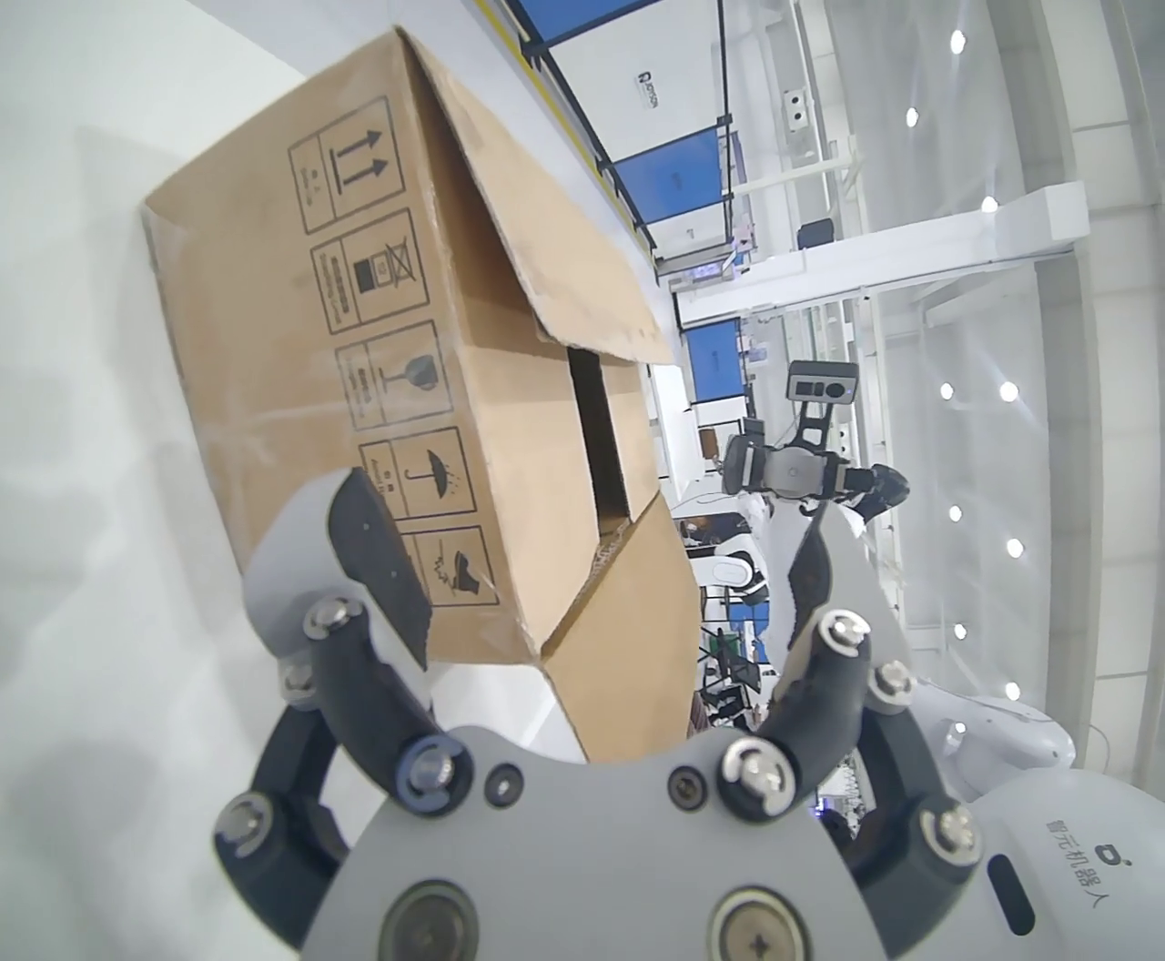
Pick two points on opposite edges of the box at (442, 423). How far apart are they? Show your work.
Physical size ≈ 23.1 cm
Edges: (326, 72), (522, 663)
Apparent size = sqrt((522 - 326)^2 + (663 - 72)^2) = 623 px
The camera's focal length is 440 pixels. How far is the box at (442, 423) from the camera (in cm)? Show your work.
Depth = focal length * physical size / apparent size = 440 * 23.1 / 623 = 16.3 cm
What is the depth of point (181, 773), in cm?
17.9
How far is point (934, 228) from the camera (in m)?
3.954
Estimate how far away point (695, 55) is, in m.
2.558
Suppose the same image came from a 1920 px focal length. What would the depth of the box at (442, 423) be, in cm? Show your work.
Depth = focal length * physical size / apparent size = 1920 * 23.1 / 623 = 71.2 cm
